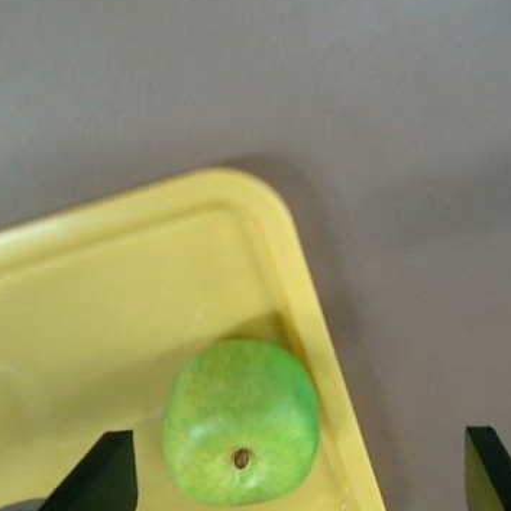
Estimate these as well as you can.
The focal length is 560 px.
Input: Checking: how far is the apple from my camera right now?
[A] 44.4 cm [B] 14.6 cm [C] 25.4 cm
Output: C
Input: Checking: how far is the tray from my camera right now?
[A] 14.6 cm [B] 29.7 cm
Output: B
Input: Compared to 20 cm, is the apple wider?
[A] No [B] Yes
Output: A
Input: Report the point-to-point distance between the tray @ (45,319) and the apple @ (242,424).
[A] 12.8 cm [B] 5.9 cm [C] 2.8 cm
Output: A
